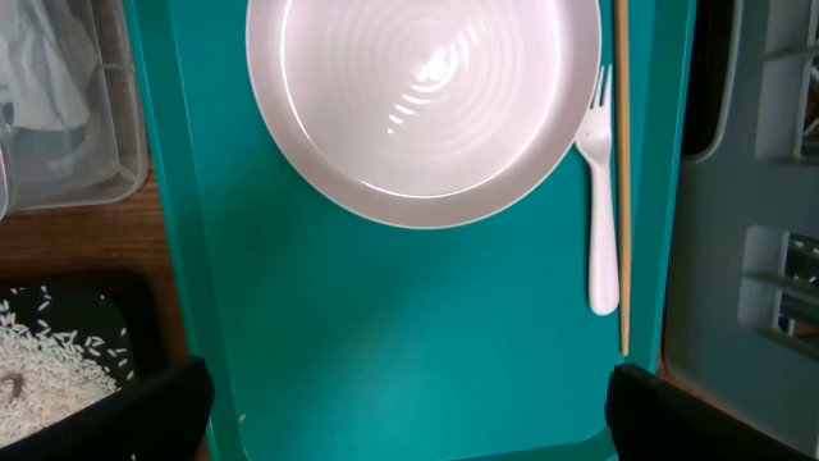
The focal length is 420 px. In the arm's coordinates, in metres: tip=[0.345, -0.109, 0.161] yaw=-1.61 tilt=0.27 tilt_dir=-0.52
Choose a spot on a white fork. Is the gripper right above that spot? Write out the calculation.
White fork: pixel (593, 138)
Spot straight below the gripper: (375, 228)
Gap right in the picture ≈ 0.131 m
Gap up in the picture ≈ 0.056 m
Picture right, in the arm's axes = (cos(yaw), sin(yaw)) = (cos(-1.61), sin(-1.61)) = (-0.039, -0.999)
Picture up, in the arm's axes = (-sin(yaw), cos(yaw)) = (0.999, -0.039)
Move = gap right * picture right + gap up * picture up = 0.131 * (-0.039, -0.999) + 0.056 * (0.999, -0.039) = (0.051, -0.133) m
Goal = tip + move = (0.345, -0.109) + (0.051, -0.133) = (0.396, -0.242) m
Distance to move = sqrt(0.051^2 + (-0.133)^2) = 0.142 m
Lined up (within 0.02 m)? 0.142 >= 0.02, so no
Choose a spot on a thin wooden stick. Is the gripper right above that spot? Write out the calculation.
Thin wooden stick: pixel (623, 132)
Spot straight below the gripper: (375, 228)
Gap right in the picture ≈ 0.152 m
Gap up in the picture ≈ 0.060 m
Picture right, in the arm's axes = (cos(yaw), sin(yaw)) = (cos(-1.61), sin(-1.61)) = (-0.039, -0.999)
Picture up, in the arm's axes = (-sin(yaw), cos(yaw)) = (0.999, -0.039)
Move = gap right * picture right + gap up * picture up = 0.152 * (-0.039, -0.999) + 0.060 * (0.999, -0.039) = (0.054, -0.154) m
Goal = tip + move = (0.345, -0.109) + (0.054, -0.154) = (0.399, -0.263) m
Distance to move = sqrt(0.054^2 + (-0.154)^2) = 0.163 m
Lined up (within 0.02 m)? 0.163 >= 0.02, so no
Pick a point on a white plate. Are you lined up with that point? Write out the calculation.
White plate: pixel (425, 94)
Spot straight below the gripper: (375, 228)
Gap right in the picture ≈ 0.028 m
Gap up in the picture ≈ 0.079 m
Picture right, in the arm's axes = (cos(yaw), sin(yaw)) = (cos(-1.61), sin(-1.61)) = (-0.039, -0.999)
Picture up, in the arm's axes = (-sin(yaw), cos(yaw)) = (0.999, -0.039)
Move = gap right * picture right + gap up * picture up = 0.028 * (-0.039, -0.999) + 0.079 * (0.999, -0.039) = (0.078, -0.031) m
Goal = tip + move = (0.345, -0.109) + (0.078, -0.031) = (0.423, -0.140) m
Distance to move = sqrt(0.078^2 + (-0.031)^2) = 0.084 m
Lined up (within 0.02 m)? 0.084 >= 0.02, so no
